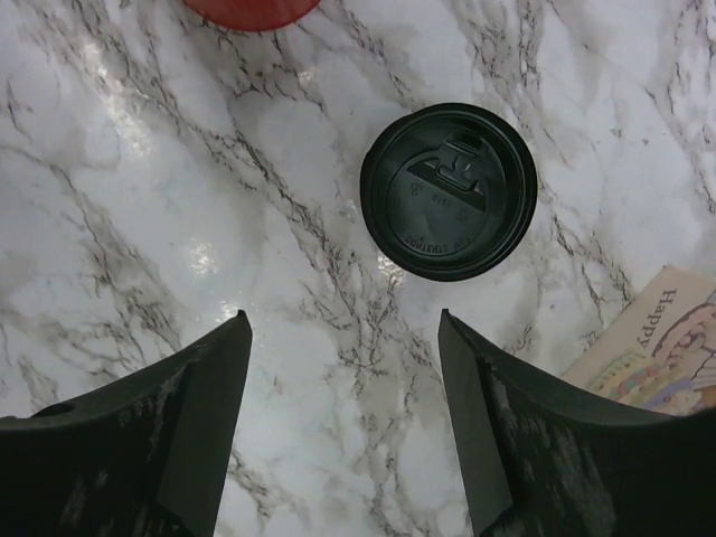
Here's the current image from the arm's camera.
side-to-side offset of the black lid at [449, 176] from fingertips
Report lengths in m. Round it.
0.05 metres right.
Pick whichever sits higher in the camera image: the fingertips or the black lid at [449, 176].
The black lid at [449, 176].
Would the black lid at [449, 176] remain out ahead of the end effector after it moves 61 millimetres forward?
Yes.
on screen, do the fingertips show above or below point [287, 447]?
Above.
